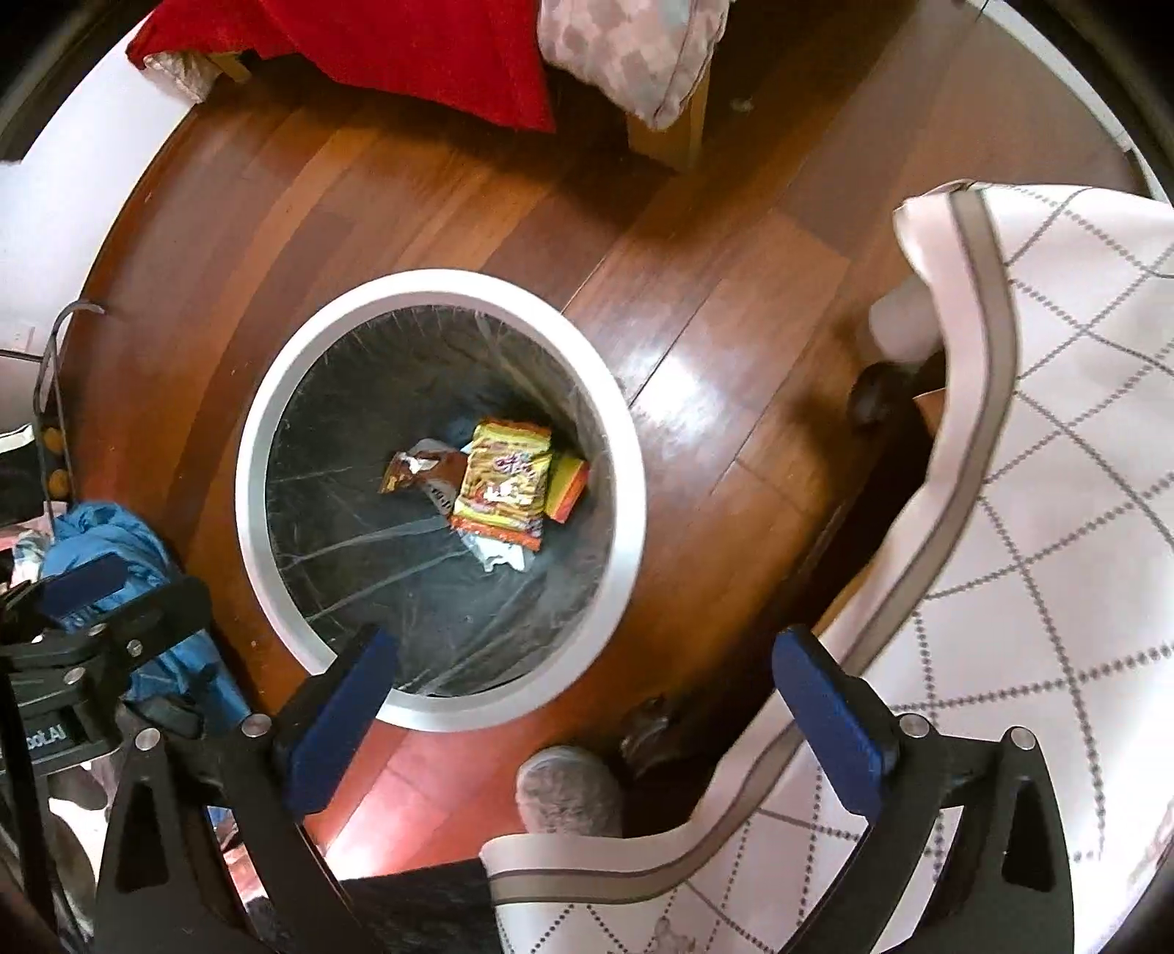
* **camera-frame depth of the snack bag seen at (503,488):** 0.384 metres.
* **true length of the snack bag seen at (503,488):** 0.106 metres.
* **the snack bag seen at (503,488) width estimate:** 0.071 metres.
